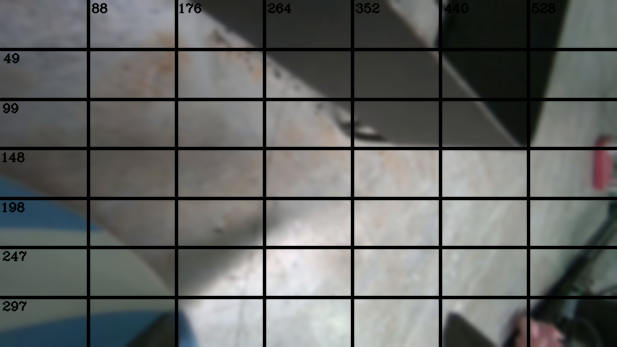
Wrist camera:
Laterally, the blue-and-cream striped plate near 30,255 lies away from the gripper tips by 7.6 centimetres left.
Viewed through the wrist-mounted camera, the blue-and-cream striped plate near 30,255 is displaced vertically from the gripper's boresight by 3.3 centimetres up.
